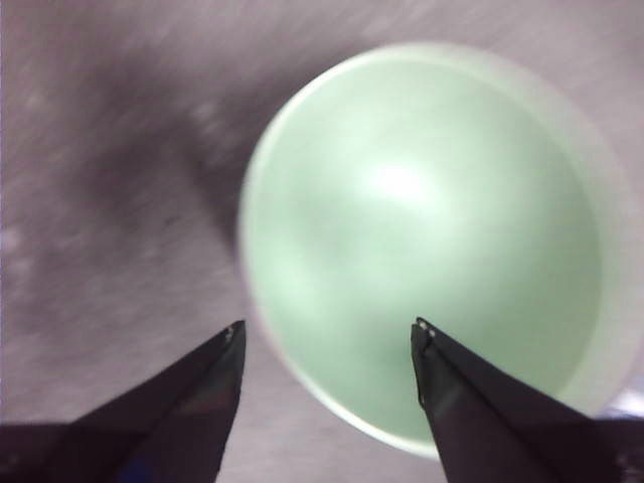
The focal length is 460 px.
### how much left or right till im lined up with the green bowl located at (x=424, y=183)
right by 5.2 cm

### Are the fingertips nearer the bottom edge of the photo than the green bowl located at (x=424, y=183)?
yes

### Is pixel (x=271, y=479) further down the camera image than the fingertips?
yes

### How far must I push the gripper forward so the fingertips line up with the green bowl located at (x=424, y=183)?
13.3 cm

